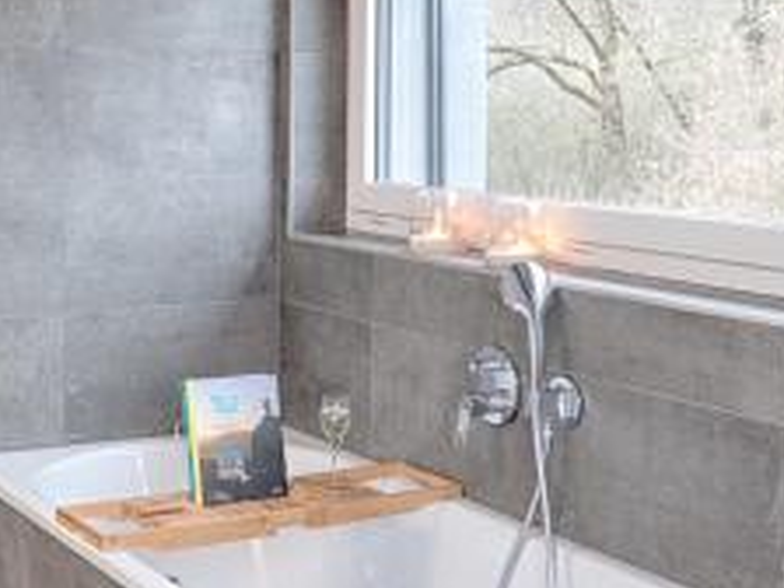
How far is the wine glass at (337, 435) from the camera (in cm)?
375.0
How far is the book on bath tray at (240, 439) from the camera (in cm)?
355.9
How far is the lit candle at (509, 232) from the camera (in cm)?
365.0
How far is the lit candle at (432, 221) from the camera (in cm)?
381.4
